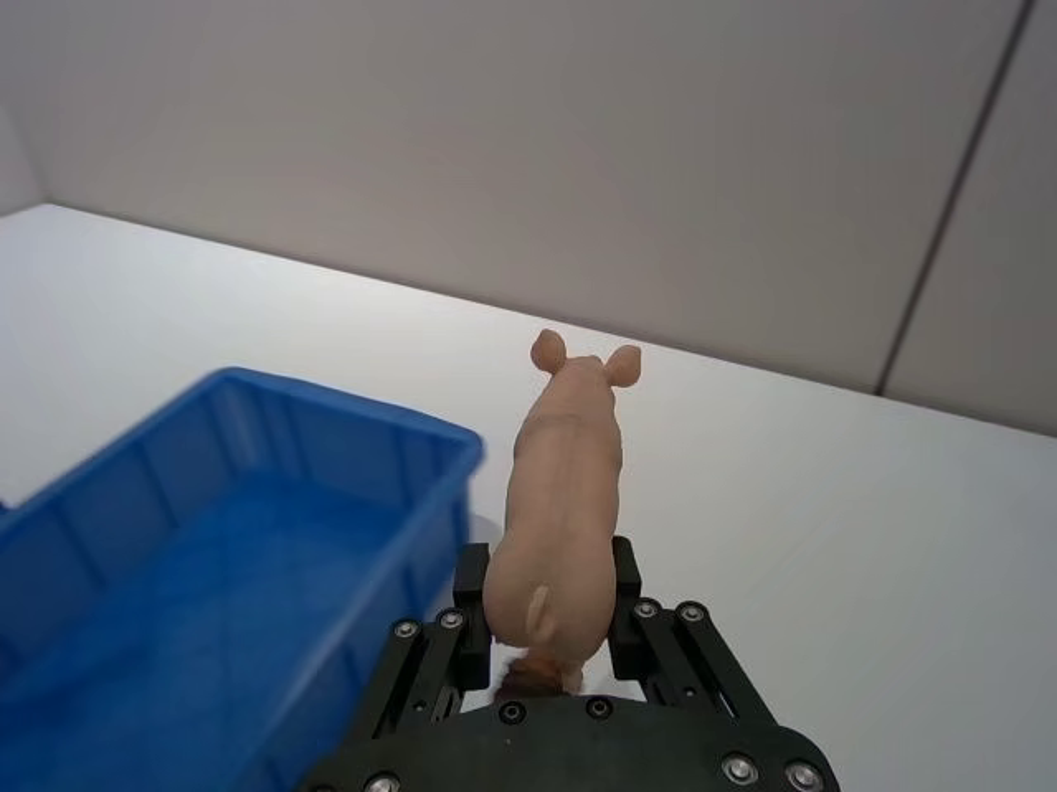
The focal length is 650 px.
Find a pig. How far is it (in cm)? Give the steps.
Location: (560, 477)
Edges: (506, 509), (614, 524)
Span in the image = sqrt((614 - 506)^2 + (524 - 509)^2) = 109 px
Real span: about 2.7 cm
Distance = focal length * real span / span in the image = 650 * 2.7 / 109 = 16.1 cm
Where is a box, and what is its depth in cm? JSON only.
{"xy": [248, 396], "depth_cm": 38.0}
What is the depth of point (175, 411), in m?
0.352
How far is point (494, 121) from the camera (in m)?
0.514
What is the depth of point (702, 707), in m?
0.122
